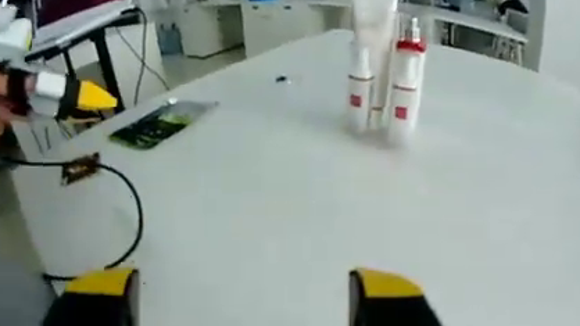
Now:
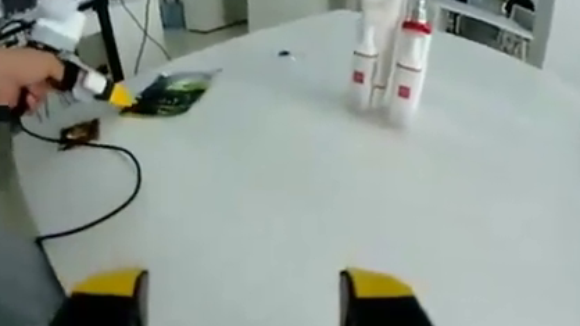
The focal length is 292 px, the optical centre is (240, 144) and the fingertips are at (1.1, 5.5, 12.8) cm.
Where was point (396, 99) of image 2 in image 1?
[393, 120]
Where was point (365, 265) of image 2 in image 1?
[373, 267]
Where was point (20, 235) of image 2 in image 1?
[25, 269]
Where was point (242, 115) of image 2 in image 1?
[240, 144]
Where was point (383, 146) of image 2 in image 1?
[381, 165]
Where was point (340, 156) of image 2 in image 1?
[339, 179]
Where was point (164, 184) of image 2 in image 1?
[163, 209]
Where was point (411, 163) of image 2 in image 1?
[410, 181]
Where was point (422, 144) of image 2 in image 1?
[420, 160]
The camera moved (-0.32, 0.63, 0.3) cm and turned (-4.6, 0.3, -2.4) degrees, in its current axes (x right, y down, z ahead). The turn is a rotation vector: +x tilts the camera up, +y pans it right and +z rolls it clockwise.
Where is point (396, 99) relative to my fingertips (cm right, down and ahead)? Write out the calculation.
Match in image 1: (393, 120)
Lens distortion: too large to triangulate
Estimated depth: about 30.5 cm
Right of the camera: about 18.2 cm
Down from the camera: about -5.3 cm
Offset = (right, down, depth) - fingertips = (18.2, -5.3, 30.5) - (1.1, 5.5, 12.8) = (17.1, -10.8, 17.7) cm
Is that point where the fingertips would close? no
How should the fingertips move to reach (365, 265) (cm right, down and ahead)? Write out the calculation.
Match in image 1: (373, 267)
Lens distortion: too large to triangulate
Estimated depth: about 18.4 cm
Right of the camera: about 9.0 cm
Down from the camera: about 8.8 cm
Offset = (right, down, depth) - fingertips = (9.0, 8.8, 18.4) - (1.1, 5.5, 12.8) = (7.9, 3.3, 5.6) cm
Is that point where the fingertips would close? no
